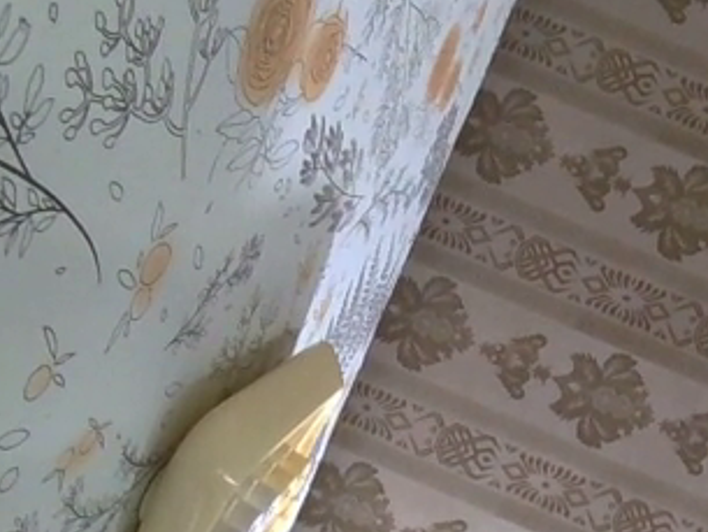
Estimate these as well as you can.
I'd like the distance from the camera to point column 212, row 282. Around 267 millimeters.
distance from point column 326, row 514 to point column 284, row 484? Just about 312 millimeters.
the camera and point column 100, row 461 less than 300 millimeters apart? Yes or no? yes
